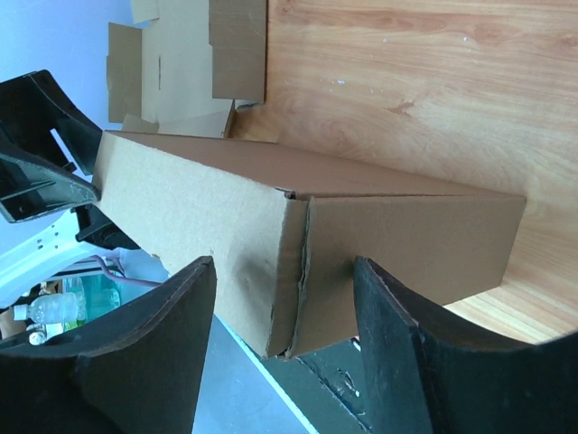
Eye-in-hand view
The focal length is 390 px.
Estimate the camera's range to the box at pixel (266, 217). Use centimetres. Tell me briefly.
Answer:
Estimated at 13.5cm.
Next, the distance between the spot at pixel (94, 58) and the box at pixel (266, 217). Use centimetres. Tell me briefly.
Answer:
My estimate is 75.2cm.
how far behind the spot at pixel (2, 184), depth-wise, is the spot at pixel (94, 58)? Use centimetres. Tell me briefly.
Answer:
42.0cm behind.
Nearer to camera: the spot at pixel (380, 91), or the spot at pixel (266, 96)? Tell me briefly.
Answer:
The spot at pixel (380, 91) is in front.
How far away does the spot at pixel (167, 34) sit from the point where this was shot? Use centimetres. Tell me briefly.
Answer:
Somewhere near 63.9cm.
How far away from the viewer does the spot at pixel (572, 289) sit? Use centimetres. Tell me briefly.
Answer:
About 22.5cm.
